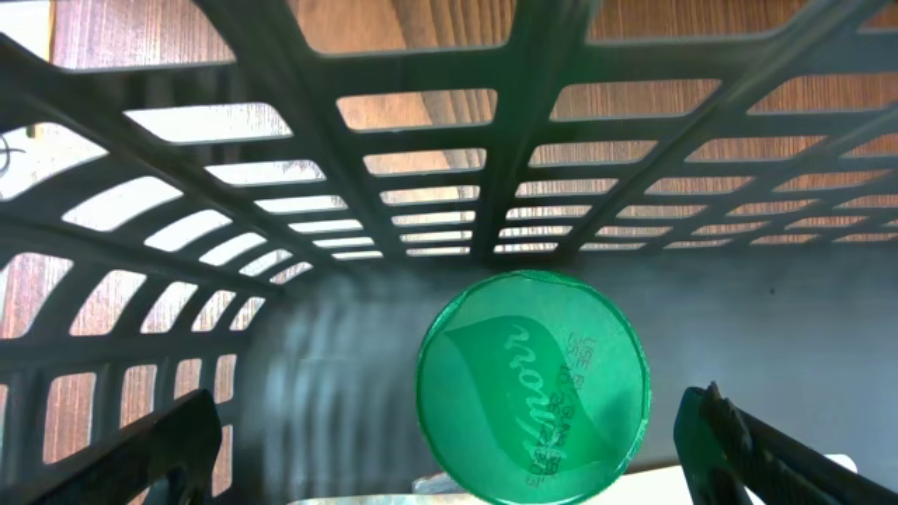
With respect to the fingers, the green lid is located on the right.
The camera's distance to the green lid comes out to 12.5 centimeters.
